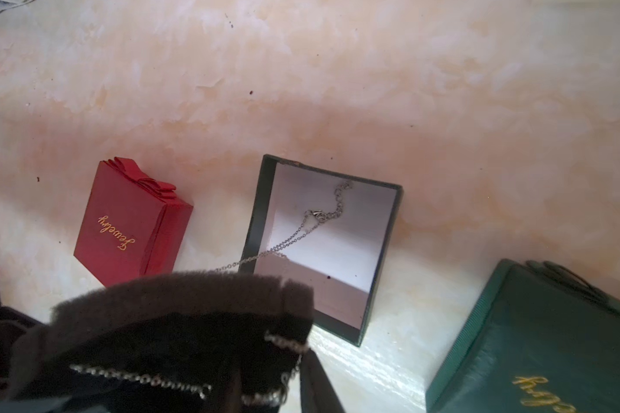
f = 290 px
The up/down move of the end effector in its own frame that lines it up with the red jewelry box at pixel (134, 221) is 22 millimetres down.
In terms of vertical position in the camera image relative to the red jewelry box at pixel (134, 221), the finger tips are further down.
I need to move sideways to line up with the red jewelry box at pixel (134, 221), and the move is 102 millimetres left.
